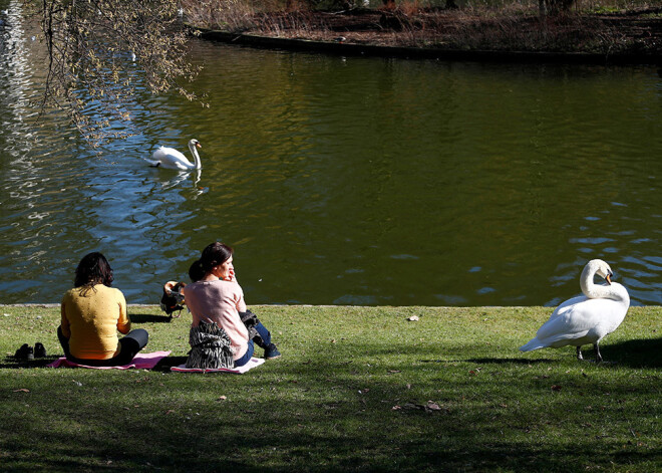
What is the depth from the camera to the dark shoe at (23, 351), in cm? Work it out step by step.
Edges: (13, 355), (33, 355)
Actual span across the line of sight: about 21.4 cm
Span in pixels = 33 - 13 = 20 px
Focal length: about 1460 px
Depth = focal length * actual span / span in pixels = 1460 * 21.4 / 20 = 1562.2 cm
